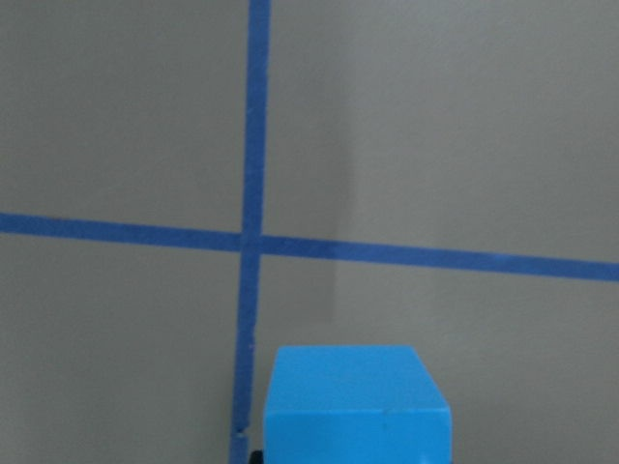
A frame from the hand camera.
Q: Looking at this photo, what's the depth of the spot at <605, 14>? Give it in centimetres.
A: 20.6
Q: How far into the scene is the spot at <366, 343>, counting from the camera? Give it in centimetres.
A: 22.8
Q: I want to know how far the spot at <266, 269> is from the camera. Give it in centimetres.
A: 22.2
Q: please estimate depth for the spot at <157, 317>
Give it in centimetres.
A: 22.4
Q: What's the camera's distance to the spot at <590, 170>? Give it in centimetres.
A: 21.7
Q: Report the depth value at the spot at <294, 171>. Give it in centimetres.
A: 21.5
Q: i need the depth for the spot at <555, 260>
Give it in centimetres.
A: 22.4
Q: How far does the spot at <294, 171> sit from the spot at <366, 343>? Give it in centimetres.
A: 9.5
